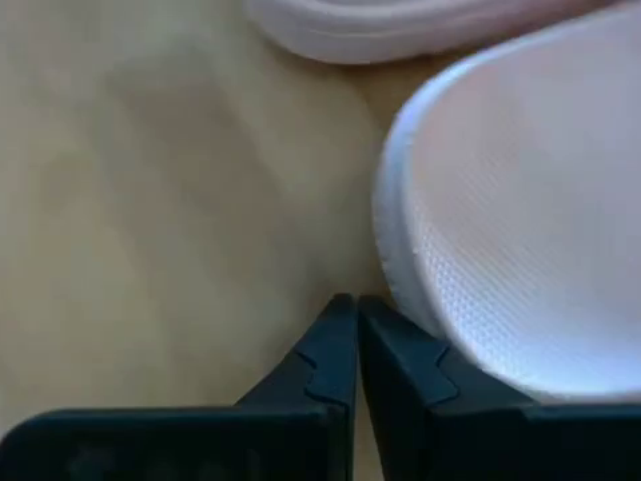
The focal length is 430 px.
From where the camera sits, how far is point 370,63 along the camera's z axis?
4.86 inches

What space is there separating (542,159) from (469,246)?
2.7 cm

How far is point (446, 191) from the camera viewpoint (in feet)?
0.306

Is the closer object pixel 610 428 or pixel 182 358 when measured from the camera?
pixel 610 428

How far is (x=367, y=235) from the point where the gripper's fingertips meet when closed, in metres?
0.021

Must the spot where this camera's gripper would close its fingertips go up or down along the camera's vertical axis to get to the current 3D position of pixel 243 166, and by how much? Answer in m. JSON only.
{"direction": "up", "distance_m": 0.039}

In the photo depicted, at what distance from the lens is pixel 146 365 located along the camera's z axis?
0.116 m

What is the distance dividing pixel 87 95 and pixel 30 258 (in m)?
0.050

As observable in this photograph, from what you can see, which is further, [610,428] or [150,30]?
[150,30]

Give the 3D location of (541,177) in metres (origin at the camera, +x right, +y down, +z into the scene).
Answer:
(0.049, -0.014, 0.096)

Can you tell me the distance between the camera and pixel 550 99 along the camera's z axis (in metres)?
0.100

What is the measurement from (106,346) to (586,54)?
0.469 feet

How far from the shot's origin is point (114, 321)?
0.119 meters

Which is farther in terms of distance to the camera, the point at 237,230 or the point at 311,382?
the point at 237,230

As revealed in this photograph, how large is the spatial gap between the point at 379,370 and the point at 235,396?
0.154 feet

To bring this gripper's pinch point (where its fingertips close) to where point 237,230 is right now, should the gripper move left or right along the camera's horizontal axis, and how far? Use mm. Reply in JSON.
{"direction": "left", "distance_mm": 35}

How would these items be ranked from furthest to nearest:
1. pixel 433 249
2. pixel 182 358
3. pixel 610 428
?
pixel 182 358
pixel 433 249
pixel 610 428

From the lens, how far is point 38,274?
4.82 inches

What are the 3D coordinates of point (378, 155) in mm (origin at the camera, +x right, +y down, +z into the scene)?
(16, -23, 119)

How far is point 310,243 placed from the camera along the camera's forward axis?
0.117m

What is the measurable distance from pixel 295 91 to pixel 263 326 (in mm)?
66

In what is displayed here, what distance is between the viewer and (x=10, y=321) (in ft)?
0.397

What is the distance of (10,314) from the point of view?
12.1 centimetres

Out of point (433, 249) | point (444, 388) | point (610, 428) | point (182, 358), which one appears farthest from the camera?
point (182, 358)

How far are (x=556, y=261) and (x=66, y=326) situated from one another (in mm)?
125

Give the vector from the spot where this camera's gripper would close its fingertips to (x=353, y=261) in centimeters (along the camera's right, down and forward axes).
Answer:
(-0.3, -1.3, 0.6)

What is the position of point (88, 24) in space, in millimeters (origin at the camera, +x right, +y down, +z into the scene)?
(-71, -66, 133)
